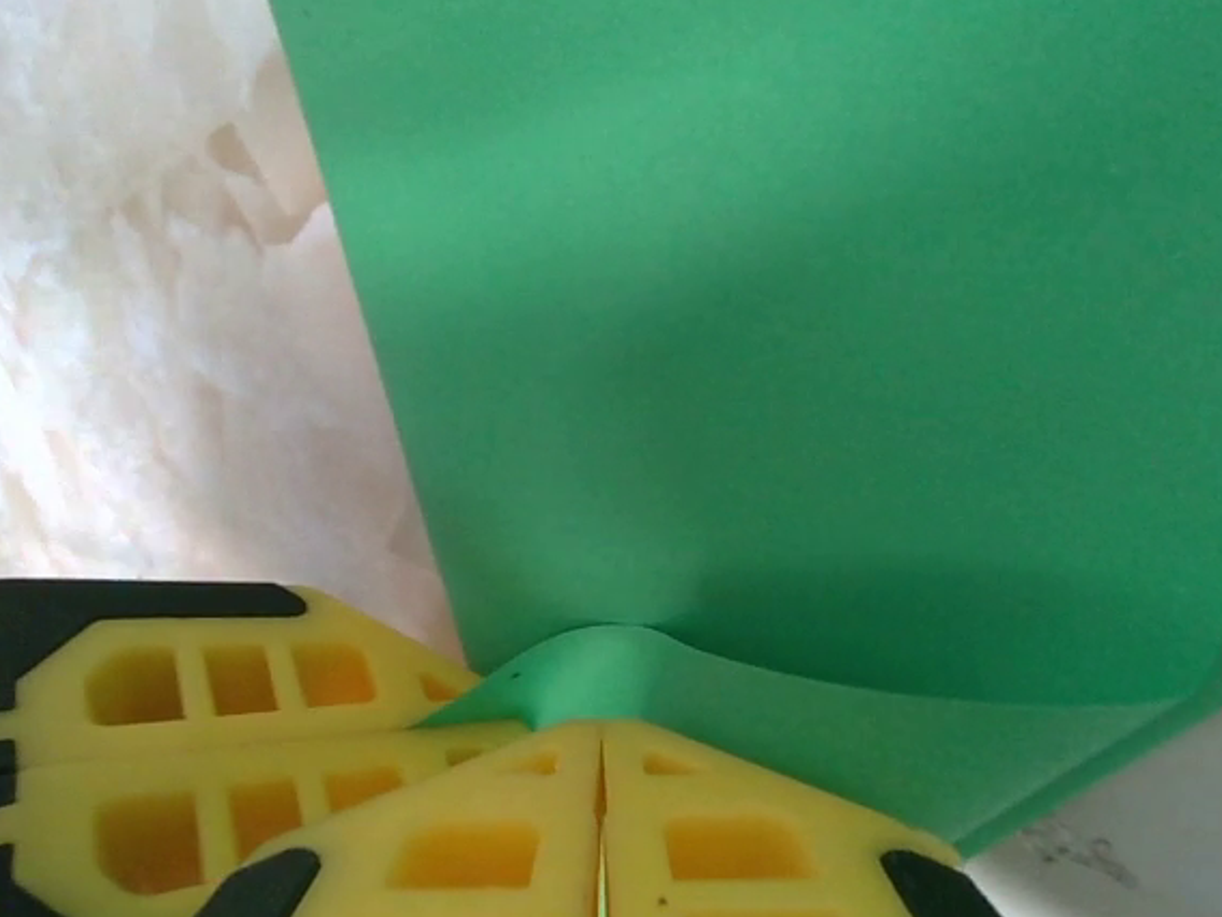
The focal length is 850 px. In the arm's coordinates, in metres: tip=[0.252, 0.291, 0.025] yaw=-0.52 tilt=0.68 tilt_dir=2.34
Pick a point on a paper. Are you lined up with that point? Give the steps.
Paper: pixel (812, 259)
Going straight down, the gripper lands at: (646, 726)
Error right in the image ≈ 0.015 m
Error up in the image ≈ 0.054 m
Image right, in the arm's axes = (cos(yaw), sin(yaw)) = (cos(-0.52), sin(-0.52)) = (0.868, -0.497)
Image up, in the arm's axes = (-sin(yaw), cos(yaw)) = (0.497, 0.868)
Move = error right * image right + error up * image up = 0.015 * (0.868, -0.497) + 0.054 * (0.497, 0.868) = (0.040, 0.039) m
Target = tip + move = (0.252, 0.291) + (0.040, 0.039) = (0.292, 0.330) m
Length of the move = sqrt(0.040^2 + 0.039^2) = 0.056 m
Lined up (within 0.02 m)? 0.056 >= 0.02, so no
